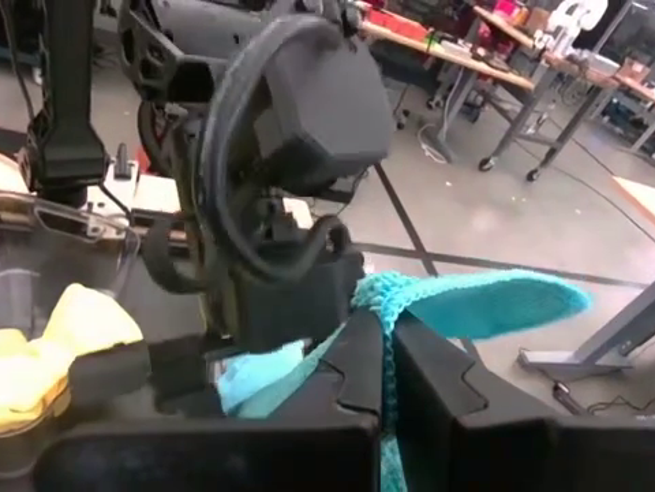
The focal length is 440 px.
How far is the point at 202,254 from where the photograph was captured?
23.4cm

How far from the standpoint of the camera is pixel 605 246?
3339mm

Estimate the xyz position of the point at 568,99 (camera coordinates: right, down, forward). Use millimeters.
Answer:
(1903, -1159, 3439)

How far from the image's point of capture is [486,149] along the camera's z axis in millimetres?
3948

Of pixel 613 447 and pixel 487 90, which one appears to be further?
pixel 487 90

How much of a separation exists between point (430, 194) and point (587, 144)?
10.623ft

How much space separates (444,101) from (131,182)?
3.729 metres

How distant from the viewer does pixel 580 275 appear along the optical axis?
2.865 meters

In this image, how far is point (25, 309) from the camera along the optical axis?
1.656 feet

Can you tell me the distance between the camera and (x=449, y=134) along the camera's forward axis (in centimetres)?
390.2

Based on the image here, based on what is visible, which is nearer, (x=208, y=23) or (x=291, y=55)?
(x=291, y=55)

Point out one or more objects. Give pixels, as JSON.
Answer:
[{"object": "teal towel", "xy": [385, 290]}]

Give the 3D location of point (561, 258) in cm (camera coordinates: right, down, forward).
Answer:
(157.8, 8.7, 293.8)

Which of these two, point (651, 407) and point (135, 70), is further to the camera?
point (651, 407)

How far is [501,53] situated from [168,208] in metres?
3.338

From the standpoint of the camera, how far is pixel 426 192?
2949 mm

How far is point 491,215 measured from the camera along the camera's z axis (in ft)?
10.008

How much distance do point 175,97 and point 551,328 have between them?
2493mm
